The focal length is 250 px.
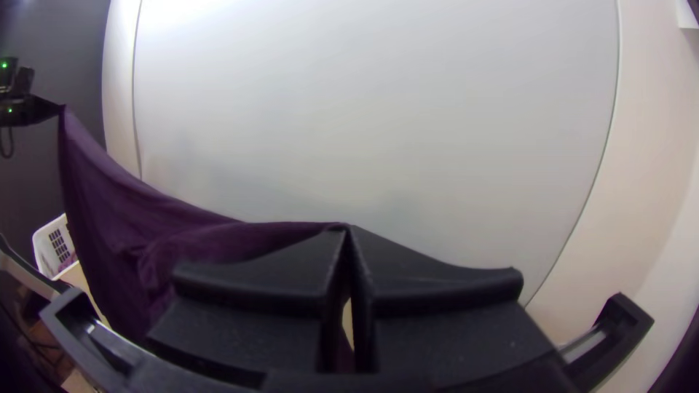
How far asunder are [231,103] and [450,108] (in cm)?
63.0

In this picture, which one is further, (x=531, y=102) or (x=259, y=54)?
(x=259, y=54)

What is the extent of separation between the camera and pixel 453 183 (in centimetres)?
62.0

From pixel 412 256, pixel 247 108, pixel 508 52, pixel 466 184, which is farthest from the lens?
pixel 247 108

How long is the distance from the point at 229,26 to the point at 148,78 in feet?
1.67

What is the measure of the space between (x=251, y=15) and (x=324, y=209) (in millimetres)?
627

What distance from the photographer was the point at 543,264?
2.010 feet

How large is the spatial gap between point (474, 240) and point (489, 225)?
0.07 metres

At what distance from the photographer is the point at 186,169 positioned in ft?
2.76

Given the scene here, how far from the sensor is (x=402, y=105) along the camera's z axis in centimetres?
59.3

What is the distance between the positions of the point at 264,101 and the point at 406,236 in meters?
0.57

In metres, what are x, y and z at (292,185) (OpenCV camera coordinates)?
(-0.174, 0.057, 0.737)

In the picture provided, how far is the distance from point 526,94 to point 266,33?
0.72 metres

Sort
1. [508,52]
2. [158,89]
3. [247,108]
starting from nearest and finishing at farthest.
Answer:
[508,52] < [247,108] < [158,89]

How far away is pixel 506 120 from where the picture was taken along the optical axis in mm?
536

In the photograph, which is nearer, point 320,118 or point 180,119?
point 320,118

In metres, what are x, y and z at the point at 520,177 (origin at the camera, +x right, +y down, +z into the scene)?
(0.464, 0.030, 0.566)

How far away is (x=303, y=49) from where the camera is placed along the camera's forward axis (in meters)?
0.60

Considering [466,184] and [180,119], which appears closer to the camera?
[466,184]

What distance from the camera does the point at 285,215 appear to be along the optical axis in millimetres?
776

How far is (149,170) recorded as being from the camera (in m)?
0.92

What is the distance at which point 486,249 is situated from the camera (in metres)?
0.65

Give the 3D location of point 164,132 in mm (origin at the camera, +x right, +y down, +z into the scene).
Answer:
(-765, -140, 819)
